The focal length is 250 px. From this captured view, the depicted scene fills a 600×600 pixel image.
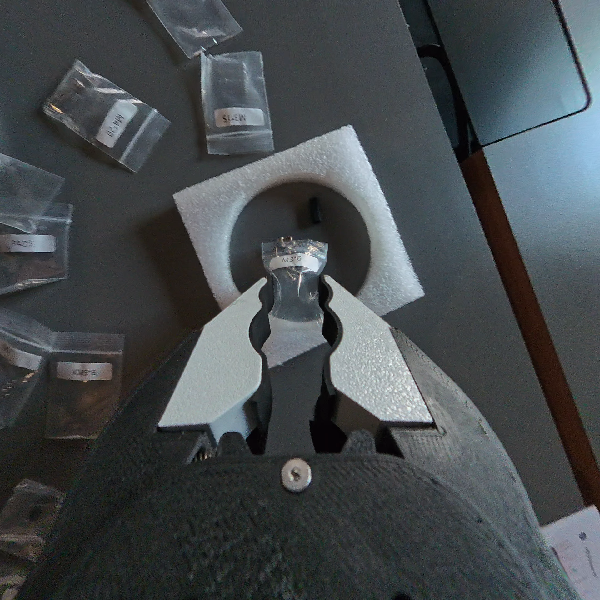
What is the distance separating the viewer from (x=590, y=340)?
184 mm

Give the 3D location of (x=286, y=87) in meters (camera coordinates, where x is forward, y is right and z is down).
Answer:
(0.165, -0.009, -0.140)

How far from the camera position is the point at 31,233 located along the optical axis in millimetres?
149

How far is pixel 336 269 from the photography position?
0.550 ft

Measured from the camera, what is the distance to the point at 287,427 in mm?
163

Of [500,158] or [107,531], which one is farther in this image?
[500,158]

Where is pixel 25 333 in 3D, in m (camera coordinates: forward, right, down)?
(0.145, -0.158, 0.019)

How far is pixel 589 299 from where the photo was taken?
184mm

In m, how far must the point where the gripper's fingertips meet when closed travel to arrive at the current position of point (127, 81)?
0.16

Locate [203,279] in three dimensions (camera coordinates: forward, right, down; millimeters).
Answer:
(160, -61, -13)

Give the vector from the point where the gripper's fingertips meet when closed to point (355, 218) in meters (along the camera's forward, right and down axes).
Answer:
(0.016, 0.039, -0.041)

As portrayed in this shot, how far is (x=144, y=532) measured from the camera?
0.04 meters

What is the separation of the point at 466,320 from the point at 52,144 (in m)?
0.29

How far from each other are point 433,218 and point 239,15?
7.23 inches

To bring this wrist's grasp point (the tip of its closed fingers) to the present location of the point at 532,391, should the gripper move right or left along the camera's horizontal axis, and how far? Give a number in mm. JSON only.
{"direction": "right", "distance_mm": 167}

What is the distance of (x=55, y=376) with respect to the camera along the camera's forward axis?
0.490 ft

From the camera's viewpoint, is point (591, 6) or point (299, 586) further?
point (591, 6)

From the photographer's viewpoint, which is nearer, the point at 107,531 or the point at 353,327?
the point at 107,531

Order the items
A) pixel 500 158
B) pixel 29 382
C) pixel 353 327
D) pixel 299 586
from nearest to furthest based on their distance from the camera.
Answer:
pixel 299 586
pixel 353 327
pixel 29 382
pixel 500 158

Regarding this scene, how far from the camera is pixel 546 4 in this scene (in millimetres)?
183

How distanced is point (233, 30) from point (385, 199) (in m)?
0.15

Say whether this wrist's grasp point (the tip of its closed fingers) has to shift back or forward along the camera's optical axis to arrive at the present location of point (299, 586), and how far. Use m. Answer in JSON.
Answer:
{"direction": "back", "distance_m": 0.115}

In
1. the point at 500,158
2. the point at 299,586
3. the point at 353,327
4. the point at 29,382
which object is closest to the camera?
the point at 299,586

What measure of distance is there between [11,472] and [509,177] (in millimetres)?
371

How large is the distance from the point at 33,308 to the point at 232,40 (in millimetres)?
207

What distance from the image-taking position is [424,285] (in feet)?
0.57
